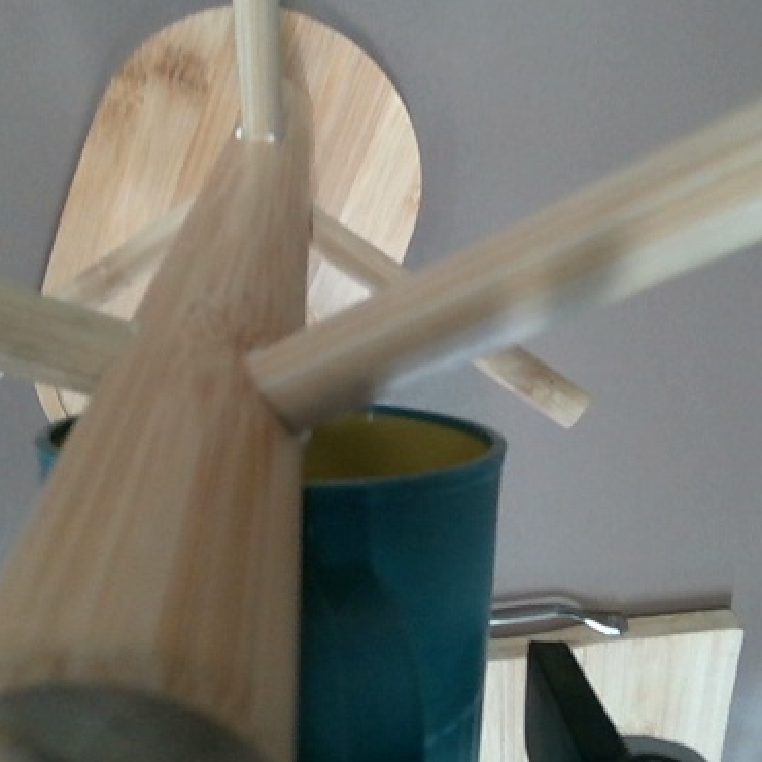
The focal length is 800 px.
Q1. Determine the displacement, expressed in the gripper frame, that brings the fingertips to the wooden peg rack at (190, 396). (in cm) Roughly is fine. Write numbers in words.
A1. left zero centimetres, up seven centimetres and back eight centimetres

